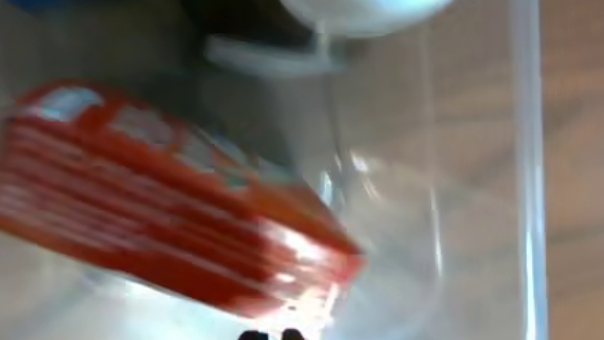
Input: Is it the point at (x=210, y=104) or the point at (x=485, y=230) that's farther from the camera?
Output: the point at (x=485, y=230)
Input: depth of the point at (x=152, y=301)
No need to be exact. Say it as you would aloud.
Output: eighteen centimetres
Input: Quick one: depth of the point at (x=78, y=33)? No need to be exact. Say it as you would aloud.
Output: fifteen centimetres
Input: how far is the point at (x=485, y=230) from the point at (x=343, y=331) in real life
No need to be exact. Say it as you would aloud.
Output: eight centimetres
